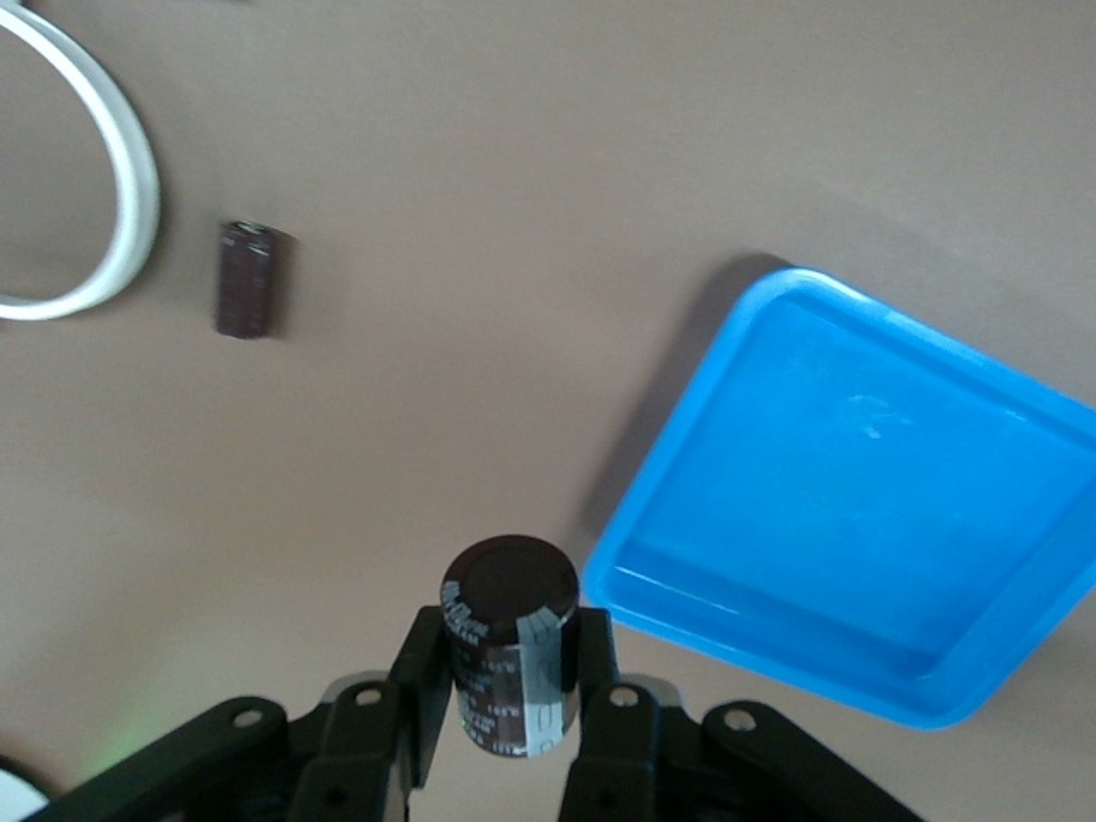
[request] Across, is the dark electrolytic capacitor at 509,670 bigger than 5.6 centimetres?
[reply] No
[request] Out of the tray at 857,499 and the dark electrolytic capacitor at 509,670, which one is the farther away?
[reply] The tray
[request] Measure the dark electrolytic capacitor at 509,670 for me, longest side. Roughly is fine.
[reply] Roughly 5 centimetres
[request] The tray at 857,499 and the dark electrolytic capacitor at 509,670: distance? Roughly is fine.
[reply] Roughly 39 centimetres
